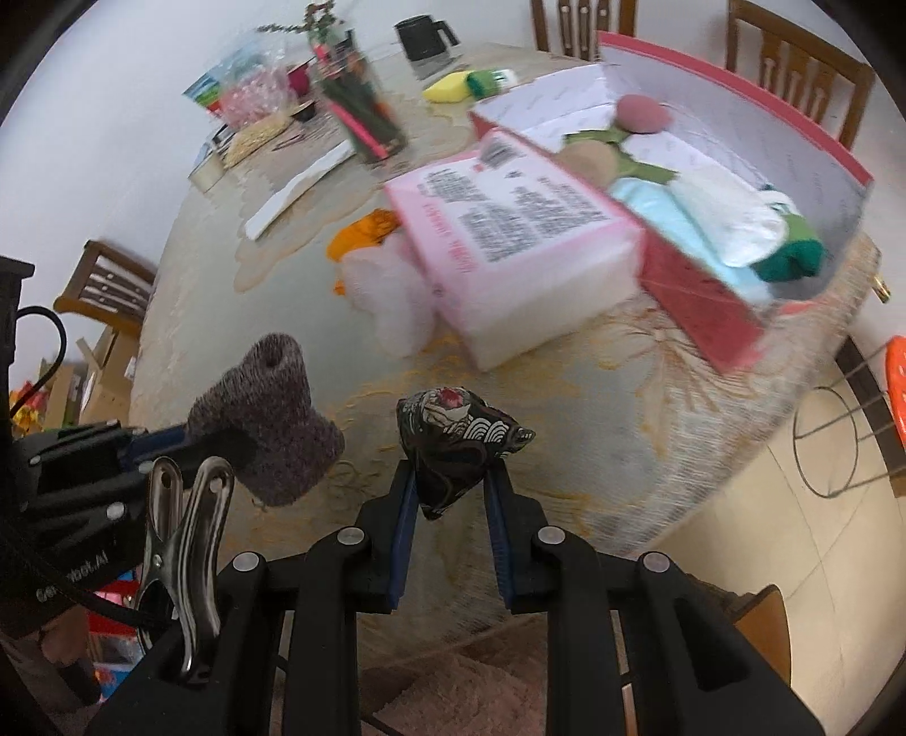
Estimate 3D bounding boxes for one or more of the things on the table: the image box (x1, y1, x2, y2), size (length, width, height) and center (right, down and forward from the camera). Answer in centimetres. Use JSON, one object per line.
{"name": "pink white tissue pack", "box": [385, 130, 645, 370], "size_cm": [13.4, 9.6, 6.0], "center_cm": [2.7, -7.7, 18.5]}

